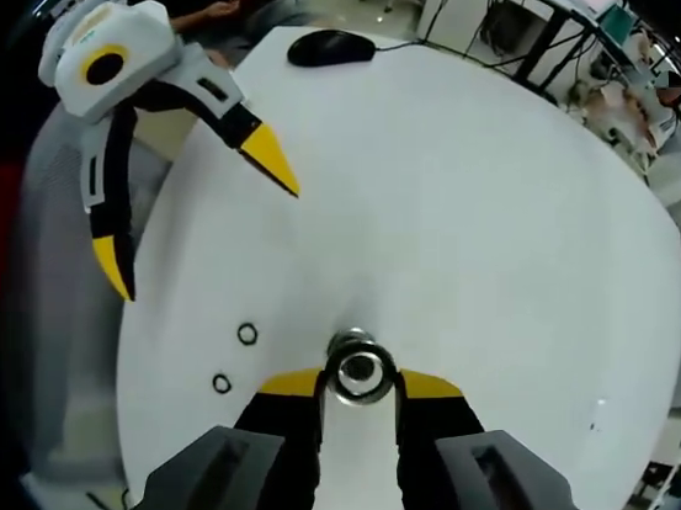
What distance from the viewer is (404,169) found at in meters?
0.230

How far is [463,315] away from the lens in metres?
0.201

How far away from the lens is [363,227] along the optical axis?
0.713 ft

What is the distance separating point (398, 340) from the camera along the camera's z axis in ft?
0.647

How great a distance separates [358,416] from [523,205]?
262mm

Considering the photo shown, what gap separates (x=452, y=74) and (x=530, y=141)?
0.136 metres

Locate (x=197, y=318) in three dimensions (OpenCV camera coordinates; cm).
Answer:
(-12.5, 5.5, 20.0)

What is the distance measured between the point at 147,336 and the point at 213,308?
8.7 centimetres

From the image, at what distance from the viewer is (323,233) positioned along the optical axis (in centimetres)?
21.6

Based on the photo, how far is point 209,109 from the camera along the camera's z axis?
0.122 meters

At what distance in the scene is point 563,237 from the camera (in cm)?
21.8

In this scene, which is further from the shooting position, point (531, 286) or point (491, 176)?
point (491, 176)

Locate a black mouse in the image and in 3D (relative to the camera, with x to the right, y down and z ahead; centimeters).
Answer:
[335,47], at (-0.9, -25.2, 24.4)

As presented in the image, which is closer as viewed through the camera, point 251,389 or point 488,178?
point 251,389

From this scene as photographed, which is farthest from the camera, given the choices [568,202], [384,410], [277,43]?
[277,43]

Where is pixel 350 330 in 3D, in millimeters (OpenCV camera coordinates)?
(7, 59, 197)

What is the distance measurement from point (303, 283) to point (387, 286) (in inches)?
2.64

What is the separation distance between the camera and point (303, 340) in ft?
0.646
